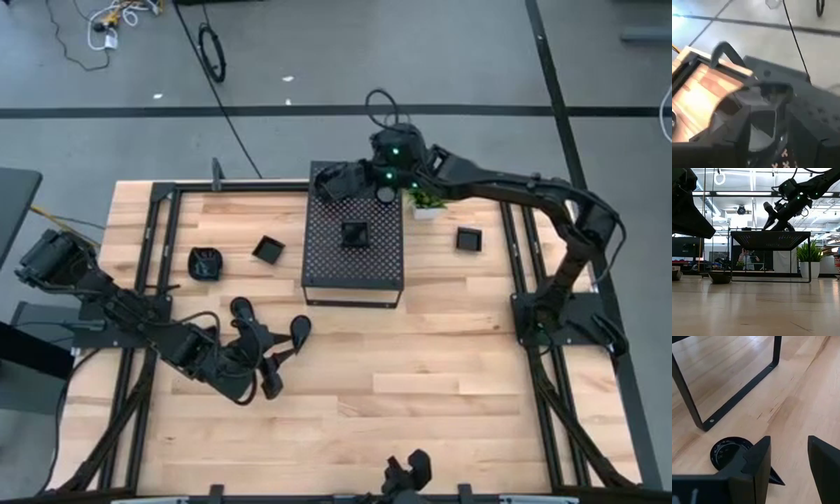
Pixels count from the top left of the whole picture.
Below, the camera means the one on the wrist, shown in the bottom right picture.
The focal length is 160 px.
**Along the line the hand is pointing, how far ahead of the fingertips does the box stand near <690, 400> lie?**
7.2 centimeters

**how far should the hand go to the side and up or down to be in front of the box stand near <690, 400>**
left 10.3 centimeters, then up 1.3 centimeters

